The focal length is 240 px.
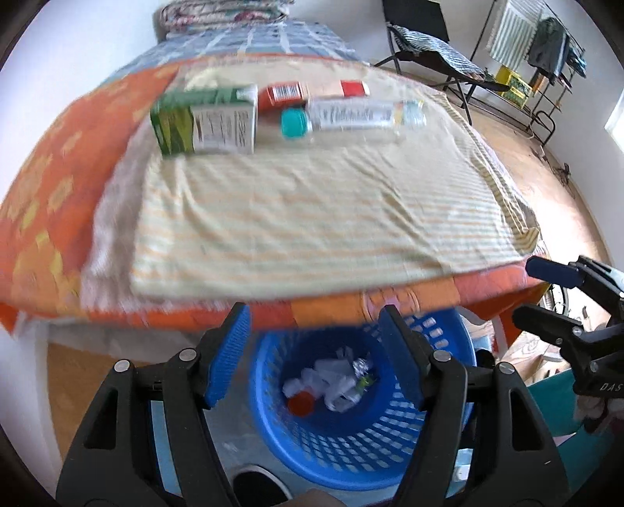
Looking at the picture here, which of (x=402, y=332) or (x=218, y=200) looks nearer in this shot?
(x=402, y=332)

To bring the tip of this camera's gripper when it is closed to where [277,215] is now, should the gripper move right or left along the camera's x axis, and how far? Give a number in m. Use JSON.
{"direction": "left", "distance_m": 0.031}

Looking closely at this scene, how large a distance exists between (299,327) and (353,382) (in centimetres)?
26.3

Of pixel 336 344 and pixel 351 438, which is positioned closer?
pixel 351 438

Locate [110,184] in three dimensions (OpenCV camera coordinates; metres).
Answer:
(-0.229, -0.069, 0.193)

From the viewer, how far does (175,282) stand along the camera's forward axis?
159 mm

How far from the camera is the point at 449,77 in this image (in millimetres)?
1364

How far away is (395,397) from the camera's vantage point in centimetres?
33.4

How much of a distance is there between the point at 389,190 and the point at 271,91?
161 mm

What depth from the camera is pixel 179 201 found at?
0.188m

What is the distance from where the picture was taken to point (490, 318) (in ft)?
1.207

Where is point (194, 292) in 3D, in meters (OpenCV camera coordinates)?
(-0.088, 0.034, 0.160)

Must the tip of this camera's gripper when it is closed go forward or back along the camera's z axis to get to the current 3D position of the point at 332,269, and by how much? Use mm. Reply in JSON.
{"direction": "forward", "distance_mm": 58}

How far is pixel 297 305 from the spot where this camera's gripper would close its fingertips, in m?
0.045

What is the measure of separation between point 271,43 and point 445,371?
3.169 ft

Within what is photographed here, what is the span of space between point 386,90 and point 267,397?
0.529 meters

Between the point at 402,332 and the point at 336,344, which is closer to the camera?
the point at 402,332

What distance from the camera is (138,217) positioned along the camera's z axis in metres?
0.164

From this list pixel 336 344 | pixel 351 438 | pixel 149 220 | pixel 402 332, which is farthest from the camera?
pixel 336 344

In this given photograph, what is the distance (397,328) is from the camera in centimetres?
8.8

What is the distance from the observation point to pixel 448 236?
0.226 metres

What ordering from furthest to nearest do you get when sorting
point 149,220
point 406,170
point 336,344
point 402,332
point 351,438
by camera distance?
1. point 336,344
2. point 351,438
3. point 406,170
4. point 149,220
5. point 402,332

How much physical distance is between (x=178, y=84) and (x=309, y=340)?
1.760 feet

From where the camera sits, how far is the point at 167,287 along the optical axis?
156mm

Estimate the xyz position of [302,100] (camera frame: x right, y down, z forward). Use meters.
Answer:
(-0.012, -0.161, 0.233)

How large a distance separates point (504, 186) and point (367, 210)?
0.986ft

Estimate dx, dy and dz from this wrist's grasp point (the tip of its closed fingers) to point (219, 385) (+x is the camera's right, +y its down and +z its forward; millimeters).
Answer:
(-33, 14, -62)
